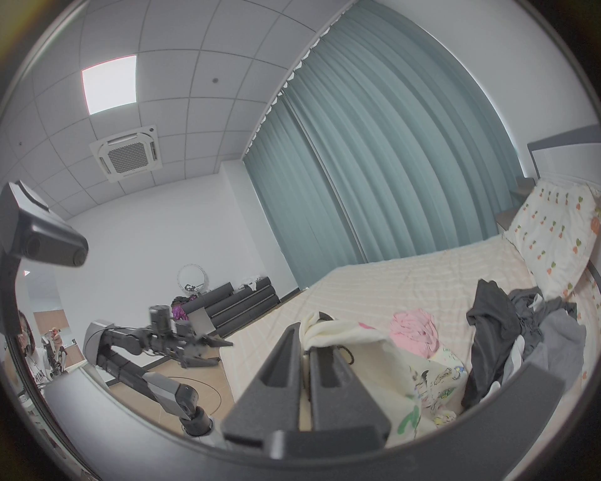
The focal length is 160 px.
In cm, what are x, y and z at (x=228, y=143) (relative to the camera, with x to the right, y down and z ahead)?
(-127.2, -170.2, 245.0)

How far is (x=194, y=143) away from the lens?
2008 mm

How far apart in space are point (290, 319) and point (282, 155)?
2.130 metres

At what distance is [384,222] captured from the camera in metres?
1.479

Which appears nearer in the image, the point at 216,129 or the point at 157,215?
the point at 216,129

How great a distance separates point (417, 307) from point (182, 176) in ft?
12.302

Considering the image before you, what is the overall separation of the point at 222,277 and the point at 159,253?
3.944 feet

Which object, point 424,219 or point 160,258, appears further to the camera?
point 160,258

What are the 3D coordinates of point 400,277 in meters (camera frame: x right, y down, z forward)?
(0.657, 0.242, 0.943)

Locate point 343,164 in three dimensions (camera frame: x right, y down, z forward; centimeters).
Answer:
(45.8, -80.0, 158.2)

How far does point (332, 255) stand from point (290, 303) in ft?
3.202

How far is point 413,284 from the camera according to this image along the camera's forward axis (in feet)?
2.586

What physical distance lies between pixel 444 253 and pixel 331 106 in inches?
67.60

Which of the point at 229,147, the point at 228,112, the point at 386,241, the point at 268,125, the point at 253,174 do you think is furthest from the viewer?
the point at 253,174

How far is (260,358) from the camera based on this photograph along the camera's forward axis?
0.736 m

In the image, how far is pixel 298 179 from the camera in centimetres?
213.1

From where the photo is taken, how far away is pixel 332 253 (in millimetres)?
2116

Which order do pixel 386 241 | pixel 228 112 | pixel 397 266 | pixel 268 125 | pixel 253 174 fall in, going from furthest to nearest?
1. pixel 253 174
2. pixel 268 125
3. pixel 228 112
4. pixel 386 241
5. pixel 397 266

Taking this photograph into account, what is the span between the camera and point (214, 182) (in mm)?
3012

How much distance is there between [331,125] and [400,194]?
3.338 ft

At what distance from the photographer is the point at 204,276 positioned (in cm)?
253.6

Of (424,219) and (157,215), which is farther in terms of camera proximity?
(157,215)

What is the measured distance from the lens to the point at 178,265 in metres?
2.351
